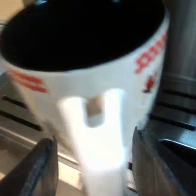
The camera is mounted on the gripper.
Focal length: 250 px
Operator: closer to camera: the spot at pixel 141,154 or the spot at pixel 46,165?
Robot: The spot at pixel 46,165
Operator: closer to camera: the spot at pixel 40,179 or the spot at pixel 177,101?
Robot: The spot at pixel 40,179
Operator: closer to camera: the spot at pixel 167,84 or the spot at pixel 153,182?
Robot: The spot at pixel 153,182
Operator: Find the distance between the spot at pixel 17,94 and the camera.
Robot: 25 centimeters
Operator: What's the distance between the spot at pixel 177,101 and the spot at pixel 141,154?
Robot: 9 centimeters
